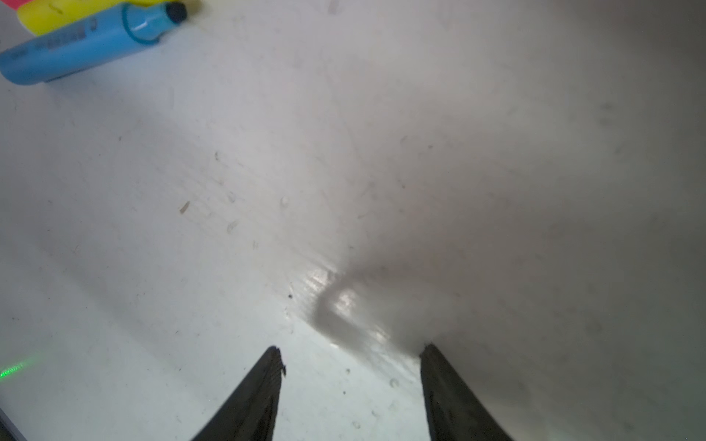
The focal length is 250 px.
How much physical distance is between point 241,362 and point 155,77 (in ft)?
0.44

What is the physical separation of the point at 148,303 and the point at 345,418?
0.12 m

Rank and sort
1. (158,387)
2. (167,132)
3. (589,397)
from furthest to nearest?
(158,387), (167,132), (589,397)

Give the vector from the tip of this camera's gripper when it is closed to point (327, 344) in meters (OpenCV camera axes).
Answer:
(-0.010, 0.002, 0.015)

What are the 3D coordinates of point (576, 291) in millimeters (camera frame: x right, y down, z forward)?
(71, 22, 78)

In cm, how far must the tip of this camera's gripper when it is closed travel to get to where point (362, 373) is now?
1.9

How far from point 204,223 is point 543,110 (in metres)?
0.14

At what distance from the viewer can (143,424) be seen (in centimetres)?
15.7

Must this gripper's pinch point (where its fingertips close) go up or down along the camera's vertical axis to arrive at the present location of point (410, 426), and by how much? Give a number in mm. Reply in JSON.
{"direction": "down", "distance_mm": 32}

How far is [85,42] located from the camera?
0.350 feet

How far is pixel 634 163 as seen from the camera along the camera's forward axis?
0.07m

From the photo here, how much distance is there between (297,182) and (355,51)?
4.9cm

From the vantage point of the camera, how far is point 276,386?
0.293ft

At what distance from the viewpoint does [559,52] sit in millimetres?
70

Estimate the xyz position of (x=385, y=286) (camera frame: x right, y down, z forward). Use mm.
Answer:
(13, 26, 97)

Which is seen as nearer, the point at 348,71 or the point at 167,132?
the point at 348,71

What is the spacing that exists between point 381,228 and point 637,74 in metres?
0.08

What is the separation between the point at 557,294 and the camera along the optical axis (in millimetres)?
80

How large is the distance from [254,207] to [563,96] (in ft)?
0.37

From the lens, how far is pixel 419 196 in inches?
3.44

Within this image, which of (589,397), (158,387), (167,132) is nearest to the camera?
(589,397)

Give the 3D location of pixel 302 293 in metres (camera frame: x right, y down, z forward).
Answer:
(-0.021, 0.032, 0.108)

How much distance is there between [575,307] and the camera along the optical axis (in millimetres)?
79

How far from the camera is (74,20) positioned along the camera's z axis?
0.11 m

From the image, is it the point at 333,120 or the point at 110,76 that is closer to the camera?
the point at 333,120

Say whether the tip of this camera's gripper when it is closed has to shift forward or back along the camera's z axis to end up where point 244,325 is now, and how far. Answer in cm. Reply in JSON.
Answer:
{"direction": "forward", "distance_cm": 2.6}

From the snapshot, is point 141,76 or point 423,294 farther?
point 141,76
